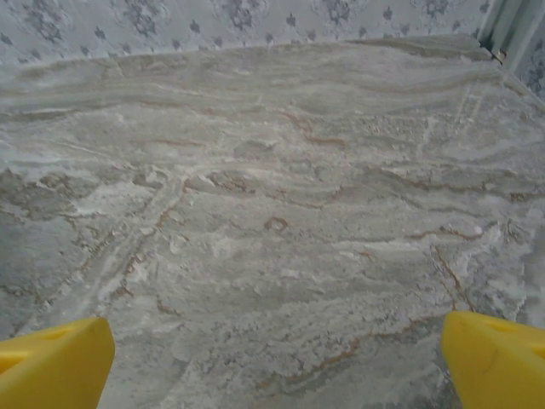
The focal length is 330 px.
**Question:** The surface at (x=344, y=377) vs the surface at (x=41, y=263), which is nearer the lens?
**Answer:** The surface at (x=344, y=377).

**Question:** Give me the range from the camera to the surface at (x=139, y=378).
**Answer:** 15.7 cm.

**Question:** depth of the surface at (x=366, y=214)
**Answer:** 21.5 cm.

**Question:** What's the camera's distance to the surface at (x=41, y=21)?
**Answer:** 38.7 cm.

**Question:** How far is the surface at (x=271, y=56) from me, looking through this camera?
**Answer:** 36.8 cm.

